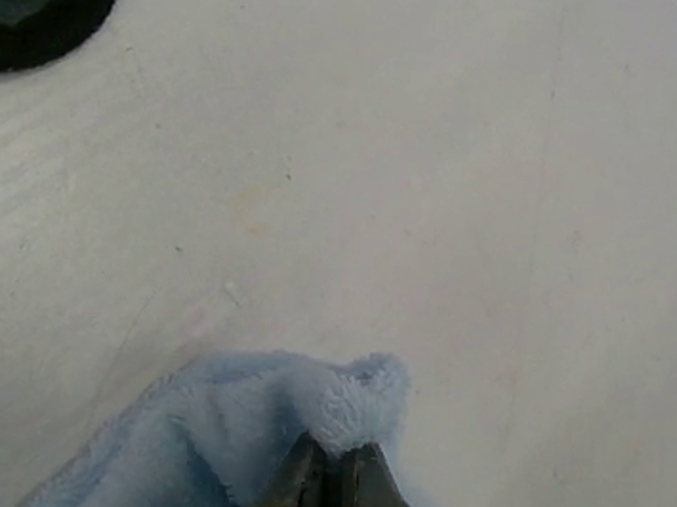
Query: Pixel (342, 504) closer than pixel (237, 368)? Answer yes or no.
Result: yes
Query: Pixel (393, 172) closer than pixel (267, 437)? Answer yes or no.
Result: no
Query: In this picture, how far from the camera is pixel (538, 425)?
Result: 236 mm
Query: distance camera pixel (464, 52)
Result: 232 mm
